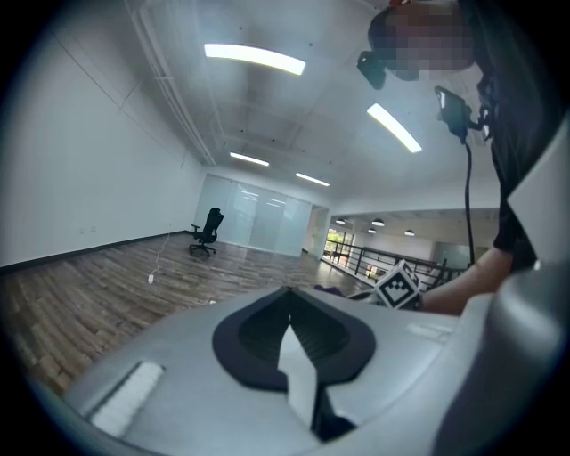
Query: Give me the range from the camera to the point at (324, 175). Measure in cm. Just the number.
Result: 500
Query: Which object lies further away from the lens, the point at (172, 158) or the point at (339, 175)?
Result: point at (339, 175)
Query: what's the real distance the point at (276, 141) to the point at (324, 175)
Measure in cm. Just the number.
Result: 228
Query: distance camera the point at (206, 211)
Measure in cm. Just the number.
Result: 426
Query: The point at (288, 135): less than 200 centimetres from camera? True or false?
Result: false
